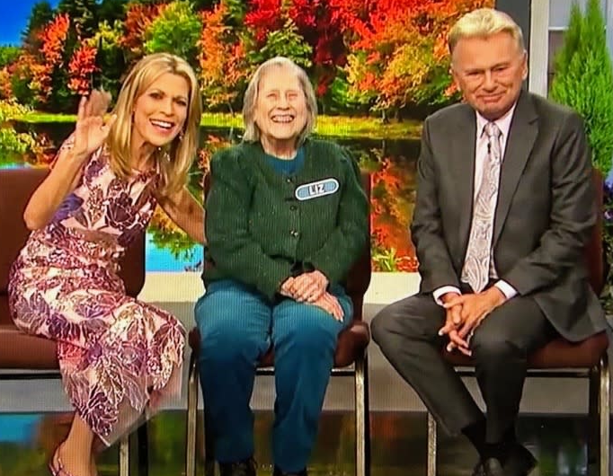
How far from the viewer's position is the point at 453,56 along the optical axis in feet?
11.3

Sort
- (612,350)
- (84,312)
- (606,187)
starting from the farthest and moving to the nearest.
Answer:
(606,187) → (612,350) → (84,312)

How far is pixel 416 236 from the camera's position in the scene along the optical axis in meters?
3.50

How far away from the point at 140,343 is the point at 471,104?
1170 millimetres

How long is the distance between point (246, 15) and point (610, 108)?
2076 millimetres

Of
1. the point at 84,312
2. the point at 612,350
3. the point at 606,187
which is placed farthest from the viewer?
the point at 606,187

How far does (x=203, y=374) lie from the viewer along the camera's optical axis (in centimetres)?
329

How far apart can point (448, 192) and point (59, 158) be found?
3.62 ft

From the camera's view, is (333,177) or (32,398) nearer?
(333,177)

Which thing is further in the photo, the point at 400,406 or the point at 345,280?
the point at 400,406

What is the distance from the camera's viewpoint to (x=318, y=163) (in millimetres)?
3536

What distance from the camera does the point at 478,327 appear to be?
324cm

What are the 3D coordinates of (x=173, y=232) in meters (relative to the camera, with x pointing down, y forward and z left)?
(-0.03, 6.73, 0.75)

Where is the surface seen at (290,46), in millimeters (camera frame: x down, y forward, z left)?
(-1075, 6685, 88)

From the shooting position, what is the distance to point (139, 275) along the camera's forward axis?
12.3 feet

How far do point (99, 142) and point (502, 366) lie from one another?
1244 mm

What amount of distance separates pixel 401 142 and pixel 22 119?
7.08 ft

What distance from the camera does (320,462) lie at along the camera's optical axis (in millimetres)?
3721

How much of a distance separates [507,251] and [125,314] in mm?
1082

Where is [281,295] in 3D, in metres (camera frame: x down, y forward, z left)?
(0.16, 3.40, 0.07)

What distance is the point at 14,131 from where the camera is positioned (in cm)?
677

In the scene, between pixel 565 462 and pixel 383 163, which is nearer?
pixel 565 462

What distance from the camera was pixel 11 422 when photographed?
414 cm
